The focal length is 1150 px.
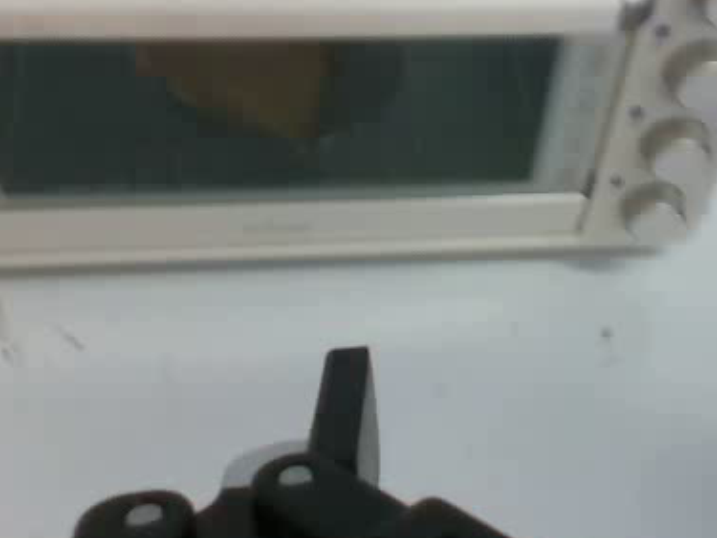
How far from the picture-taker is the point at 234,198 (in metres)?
0.729

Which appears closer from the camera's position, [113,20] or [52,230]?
[113,20]

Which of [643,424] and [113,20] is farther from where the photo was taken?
[643,424]

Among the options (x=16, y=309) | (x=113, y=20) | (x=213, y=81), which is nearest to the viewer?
(x=113, y=20)

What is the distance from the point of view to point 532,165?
0.709 m

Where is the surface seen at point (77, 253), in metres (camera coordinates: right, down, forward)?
(-0.180, -0.010, 0.763)

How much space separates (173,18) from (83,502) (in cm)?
32.5

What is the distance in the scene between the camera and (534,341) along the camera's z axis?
0.772 m

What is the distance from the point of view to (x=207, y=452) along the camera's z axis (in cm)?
72.8

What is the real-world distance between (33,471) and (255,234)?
19.5cm

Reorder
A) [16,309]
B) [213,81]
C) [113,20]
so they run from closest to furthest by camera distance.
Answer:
[113,20]
[213,81]
[16,309]

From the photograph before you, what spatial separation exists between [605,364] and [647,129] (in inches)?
6.80

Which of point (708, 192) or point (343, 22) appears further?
point (708, 192)

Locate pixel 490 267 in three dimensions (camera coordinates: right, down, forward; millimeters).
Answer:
(92, -1, 805)

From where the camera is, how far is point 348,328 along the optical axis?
777 mm

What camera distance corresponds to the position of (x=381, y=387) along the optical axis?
0.751m

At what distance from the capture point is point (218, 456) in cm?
72.6

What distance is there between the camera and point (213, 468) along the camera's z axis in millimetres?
722

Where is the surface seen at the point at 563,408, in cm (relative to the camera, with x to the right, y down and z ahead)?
(13.2, 9.0, 74.3)

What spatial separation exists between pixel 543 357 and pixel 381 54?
0.251 meters

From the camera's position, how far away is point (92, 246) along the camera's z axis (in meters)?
0.758

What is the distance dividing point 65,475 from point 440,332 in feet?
0.820

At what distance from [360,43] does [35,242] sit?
26.5 centimetres
